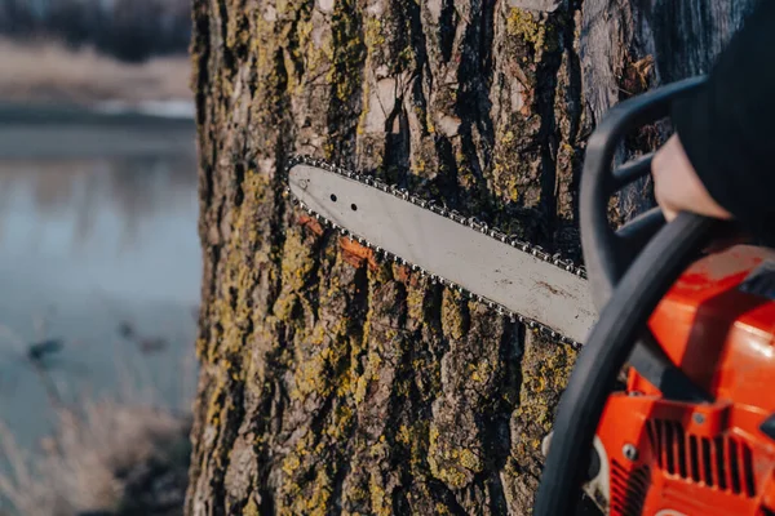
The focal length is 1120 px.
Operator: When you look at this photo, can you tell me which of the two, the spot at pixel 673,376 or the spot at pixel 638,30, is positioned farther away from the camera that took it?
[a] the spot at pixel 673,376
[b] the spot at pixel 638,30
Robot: b
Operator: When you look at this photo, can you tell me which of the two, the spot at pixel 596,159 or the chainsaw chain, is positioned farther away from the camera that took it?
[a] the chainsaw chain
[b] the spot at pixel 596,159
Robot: a
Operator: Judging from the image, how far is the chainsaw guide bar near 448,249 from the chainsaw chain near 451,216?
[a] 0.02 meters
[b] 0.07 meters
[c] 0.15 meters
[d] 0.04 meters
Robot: d
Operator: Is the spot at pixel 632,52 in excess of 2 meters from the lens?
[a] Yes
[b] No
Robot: b
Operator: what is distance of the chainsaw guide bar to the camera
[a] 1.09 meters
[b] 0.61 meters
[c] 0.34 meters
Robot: a
